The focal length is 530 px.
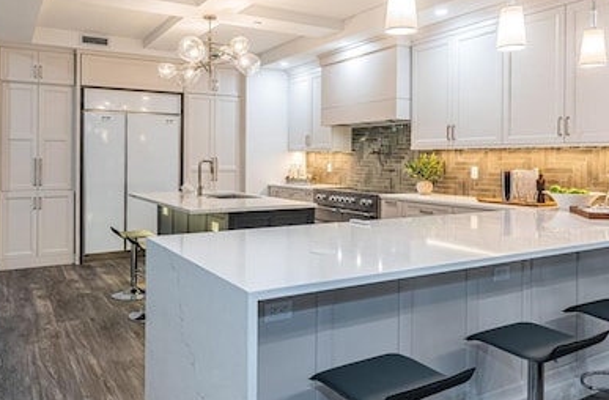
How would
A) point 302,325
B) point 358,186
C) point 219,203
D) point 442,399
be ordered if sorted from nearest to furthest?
point 302,325 → point 442,399 → point 219,203 → point 358,186

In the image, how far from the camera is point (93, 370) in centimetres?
305

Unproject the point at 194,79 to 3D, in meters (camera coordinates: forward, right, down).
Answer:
(4.84, -1.02, -1.10)

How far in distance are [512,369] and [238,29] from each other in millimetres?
4341

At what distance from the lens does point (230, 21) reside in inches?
194

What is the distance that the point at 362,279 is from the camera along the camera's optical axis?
1.52 metres

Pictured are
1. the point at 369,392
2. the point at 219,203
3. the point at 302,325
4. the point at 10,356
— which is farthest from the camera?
the point at 219,203

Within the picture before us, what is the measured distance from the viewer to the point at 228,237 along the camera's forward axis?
2248 millimetres

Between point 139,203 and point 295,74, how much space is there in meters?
2.67

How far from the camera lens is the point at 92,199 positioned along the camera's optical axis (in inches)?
244

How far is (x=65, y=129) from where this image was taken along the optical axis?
608cm

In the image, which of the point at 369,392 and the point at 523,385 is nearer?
the point at 369,392

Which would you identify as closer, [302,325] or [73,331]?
[302,325]

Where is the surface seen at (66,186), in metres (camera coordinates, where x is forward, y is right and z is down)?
(6.12, -2.79, -0.15)

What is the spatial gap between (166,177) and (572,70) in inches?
183

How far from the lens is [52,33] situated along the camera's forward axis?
5.75 m

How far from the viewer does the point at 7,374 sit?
296 cm

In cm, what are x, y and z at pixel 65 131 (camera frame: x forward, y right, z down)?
(609, -279, -80)

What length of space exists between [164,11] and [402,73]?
2.29 m

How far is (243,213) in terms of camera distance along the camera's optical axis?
401 centimetres

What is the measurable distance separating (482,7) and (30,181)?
4971 millimetres

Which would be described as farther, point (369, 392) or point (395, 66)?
point (395, 66)

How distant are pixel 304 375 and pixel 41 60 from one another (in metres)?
5.44
